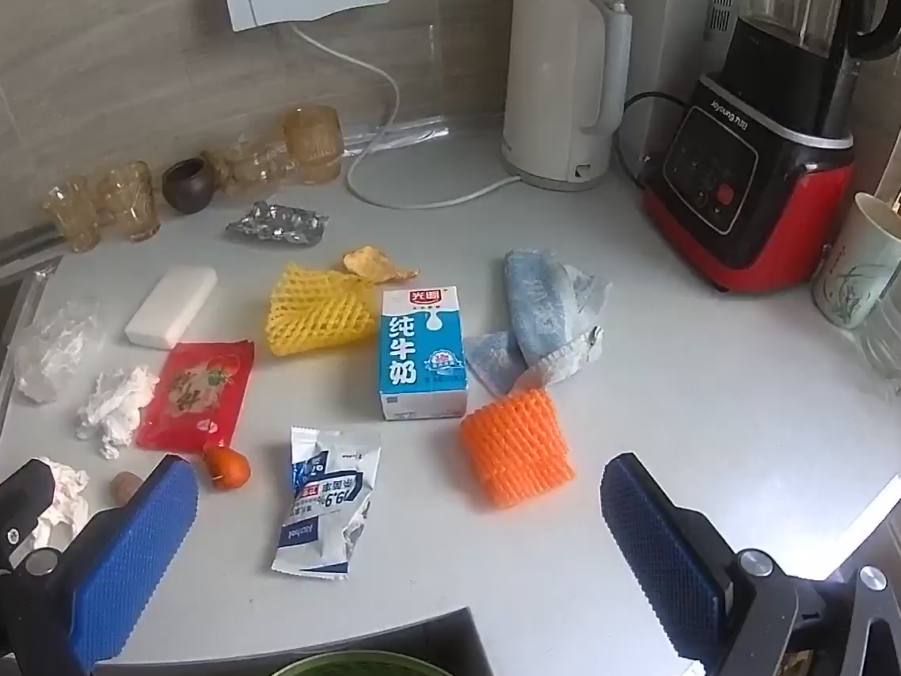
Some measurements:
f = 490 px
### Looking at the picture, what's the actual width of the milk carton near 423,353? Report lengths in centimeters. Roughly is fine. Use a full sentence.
Side to side, the width of the milk carton near 423,353 is about 6 cm.

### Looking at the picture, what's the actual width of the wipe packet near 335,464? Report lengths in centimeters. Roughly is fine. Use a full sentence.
Side to side, the width of the wipe packet near 335,464 is about 5 cm.

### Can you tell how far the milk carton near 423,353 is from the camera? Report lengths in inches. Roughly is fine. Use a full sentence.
Relative to the camera, the milk carton near 423,353 sits at a depth of 14 in.

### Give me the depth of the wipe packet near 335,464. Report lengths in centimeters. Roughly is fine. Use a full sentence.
The estimated depth of the wipe packet near 335,464 from the camera is 33 cm.

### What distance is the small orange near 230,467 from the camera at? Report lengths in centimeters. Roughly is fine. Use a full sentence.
In camera coordinates, the small orange near 230,467 has a depth of 33 cm.

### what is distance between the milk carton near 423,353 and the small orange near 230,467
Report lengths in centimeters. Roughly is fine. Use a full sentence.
A string stretched from the milk carton near 423,353 to the small orange near 230,467 would measure 17 cm.

